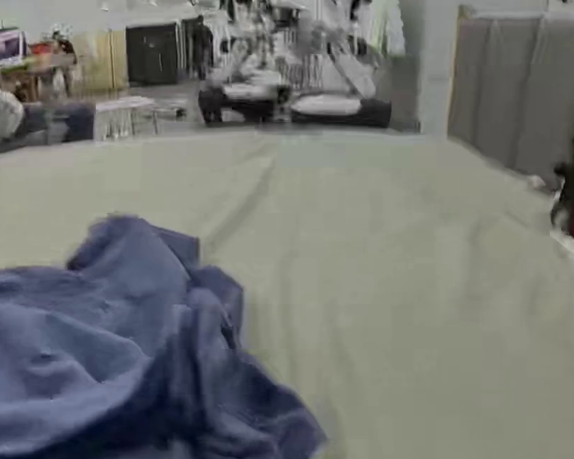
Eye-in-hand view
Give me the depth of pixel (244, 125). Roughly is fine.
3558mm.
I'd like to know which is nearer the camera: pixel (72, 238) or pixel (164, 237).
Pixel (164, 237).
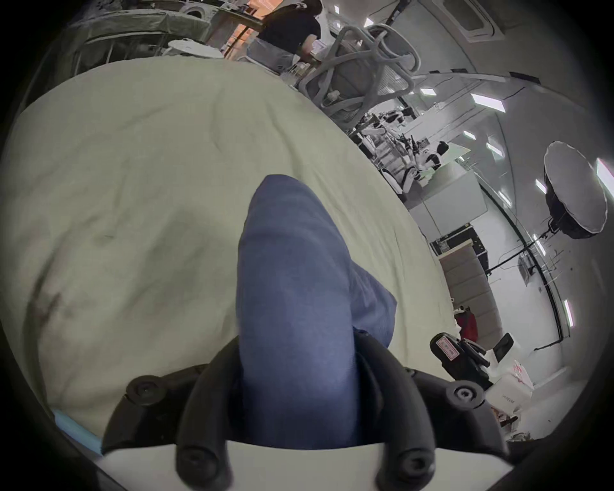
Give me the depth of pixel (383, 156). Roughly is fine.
3435mm.
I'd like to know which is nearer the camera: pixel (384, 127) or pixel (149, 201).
Pixel (149, 201).
